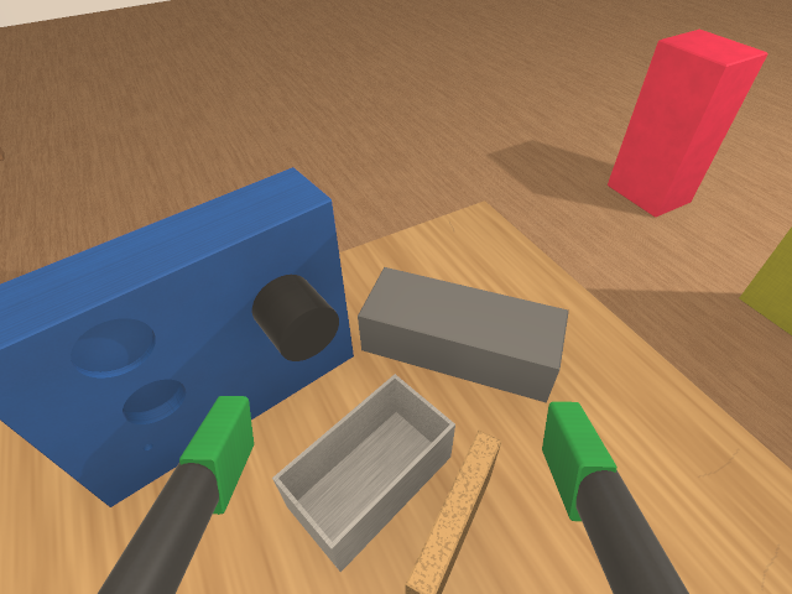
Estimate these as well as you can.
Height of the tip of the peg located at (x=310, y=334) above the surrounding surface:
2.6 cm
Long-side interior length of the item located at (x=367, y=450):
7.0 cm
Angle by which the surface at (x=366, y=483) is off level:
0 deg
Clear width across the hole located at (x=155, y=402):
2.6 cm
